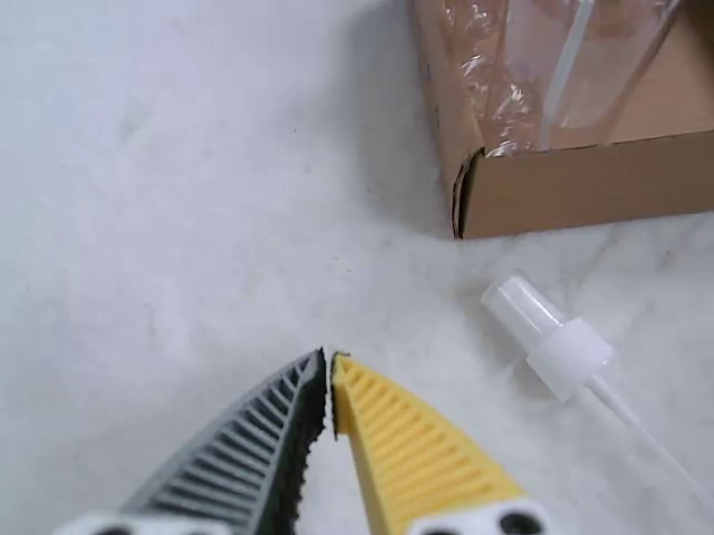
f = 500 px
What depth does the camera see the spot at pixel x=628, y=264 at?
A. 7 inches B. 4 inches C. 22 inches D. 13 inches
A
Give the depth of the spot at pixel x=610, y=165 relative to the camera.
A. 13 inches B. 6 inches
B
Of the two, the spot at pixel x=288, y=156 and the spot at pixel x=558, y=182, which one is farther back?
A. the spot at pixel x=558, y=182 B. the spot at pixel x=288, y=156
B
